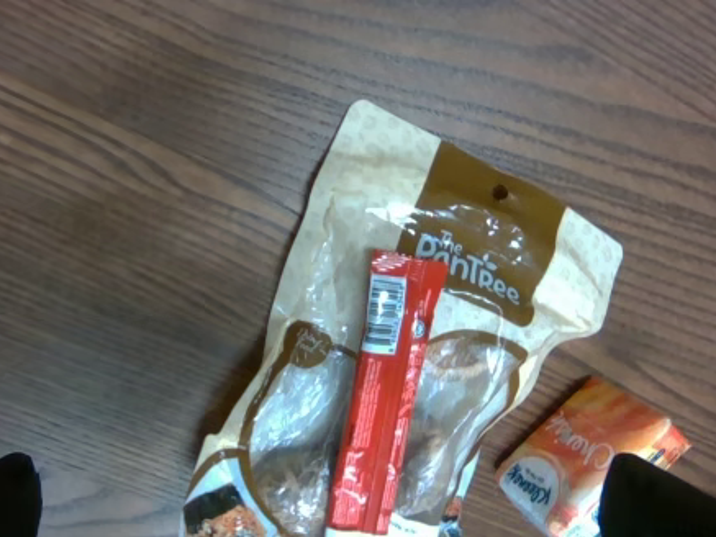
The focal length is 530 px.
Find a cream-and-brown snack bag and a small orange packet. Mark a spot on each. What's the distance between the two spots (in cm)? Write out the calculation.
Cream-and-brown snack bag: at (410, 197), depth ≈ 23.0 cm
Small orange packet: at (602, 424), depth ≈ 25.1 cm
Offset across the image ≈ 14.1 cm
Depth offset = 25.1 − 23.0 = 2.1 cm
Straight-line distance = √(offset across the image² + depth offset²) = √(14.1² + 2.1²) = 14.3 cm
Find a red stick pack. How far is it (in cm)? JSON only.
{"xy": [405, 285], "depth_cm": 22.1}
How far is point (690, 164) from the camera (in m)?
0.263
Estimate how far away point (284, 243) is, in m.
0.244
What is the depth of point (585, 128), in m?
0.252
